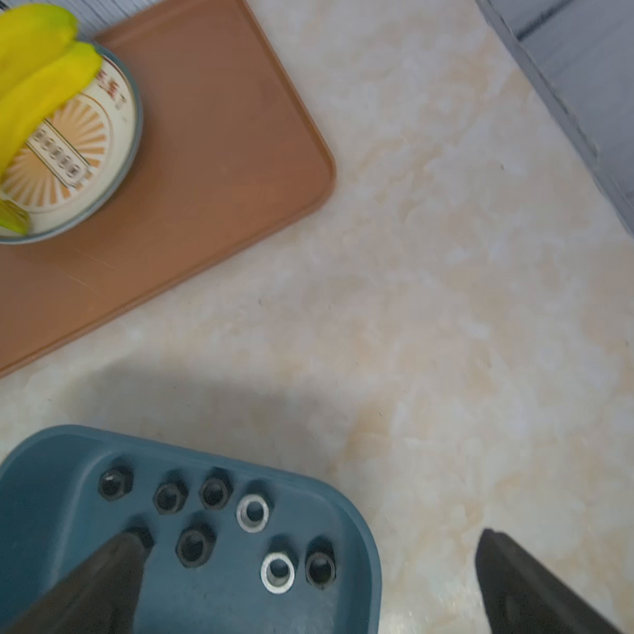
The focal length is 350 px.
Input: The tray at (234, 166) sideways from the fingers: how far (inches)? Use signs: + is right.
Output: -2.9
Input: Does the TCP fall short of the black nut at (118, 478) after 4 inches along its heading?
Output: yes
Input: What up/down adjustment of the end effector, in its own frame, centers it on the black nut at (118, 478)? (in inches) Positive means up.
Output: -5.0
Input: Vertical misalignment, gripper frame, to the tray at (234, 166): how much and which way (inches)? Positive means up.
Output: +2.9
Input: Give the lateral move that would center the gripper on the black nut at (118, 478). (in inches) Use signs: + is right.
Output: -5.9
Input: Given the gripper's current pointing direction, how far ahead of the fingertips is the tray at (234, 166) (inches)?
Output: 11.5
